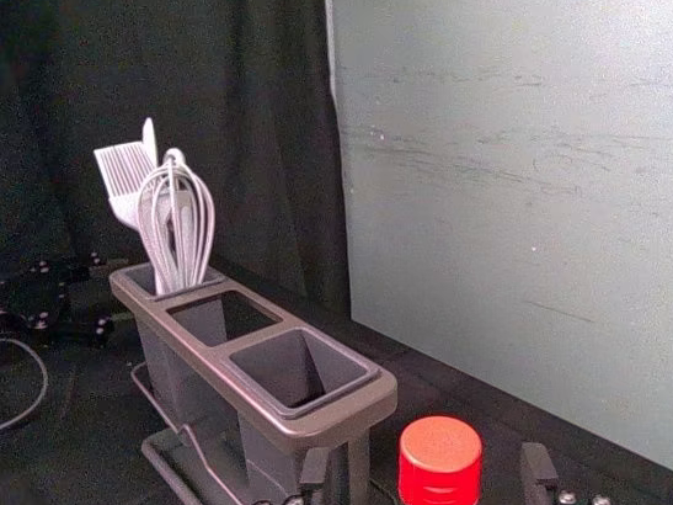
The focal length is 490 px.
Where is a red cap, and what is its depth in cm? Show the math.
Location: (441, 460)
Edges: (398, 468), (481, 468)
Apparent size = 481 − 398 = 83 px
Actual size ≈ 2.9 cm
Distance from the camera = focal length × actual size ÷ apparent size = 490 × 2.9 ÷ 83 = 17.1 cm
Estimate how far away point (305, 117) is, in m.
0.97
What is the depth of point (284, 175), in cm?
101.0
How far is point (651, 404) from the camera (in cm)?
73.5
